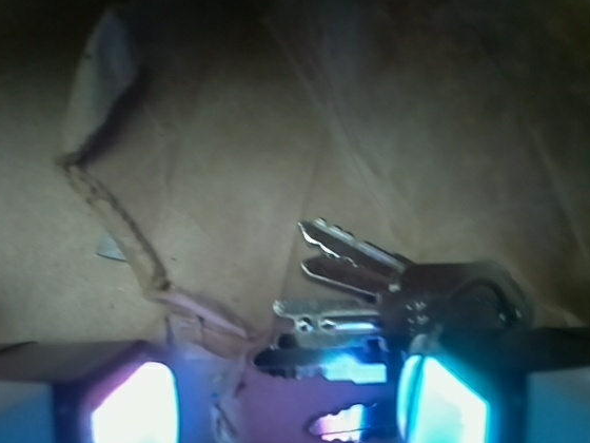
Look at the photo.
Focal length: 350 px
Along the camera's viewing axis, point (568,185) is 6.5 cm out.
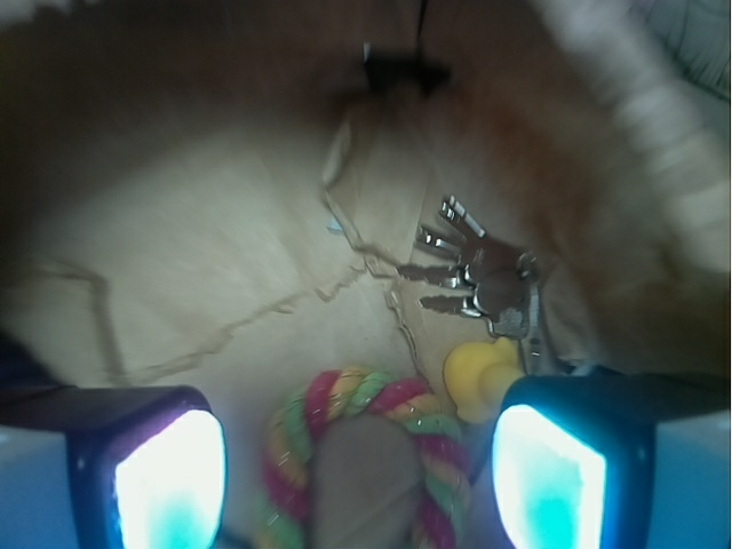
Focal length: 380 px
Along the camera's viewing axis, point (106,273) is 14.3 cm out.
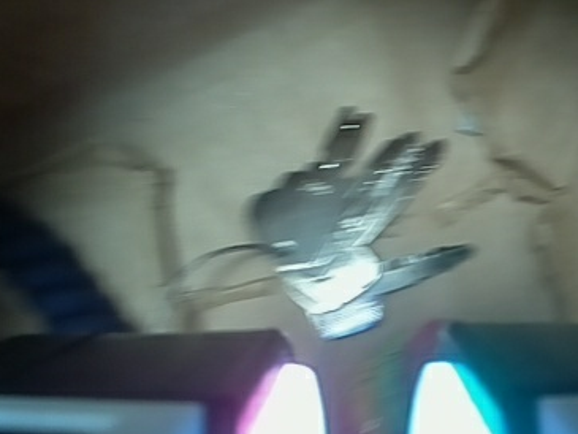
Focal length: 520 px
Along the camera's viewing axis, the keys located at (341,225) is 16.1 cm out.
